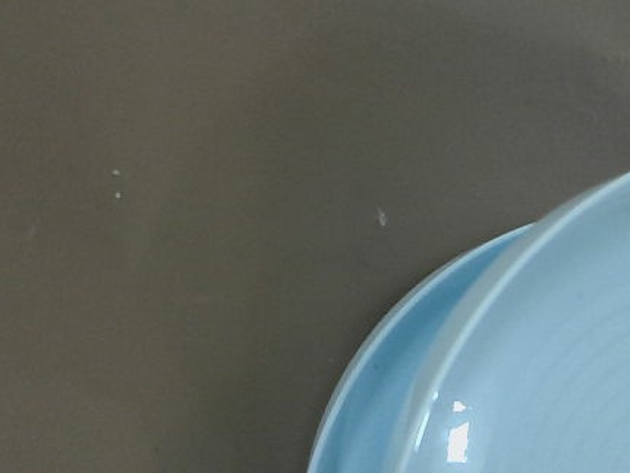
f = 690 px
How much is the distance from the surface at (438, 104) to the surface at (65, 340)? Tell me briefly.
Just about 12.1 centimeters.
Along the viewing direction, how far away is the surface at (56, 273)? Answer in a sentence.
Its depth is about 17.4 centimeters.
Camera-to-surface at (65, 340) range? Tell me briefly.
17.7 centimeters or so.
What's the 3D distance the surface at (245, 399) to the surface at (352, 292)? Tell me briefly.
Around 4.2 centimeters.
At what distance from the camera does the surface at (205, 100) appear? Tell me briefly.
Maybe 18.0 centimeters.
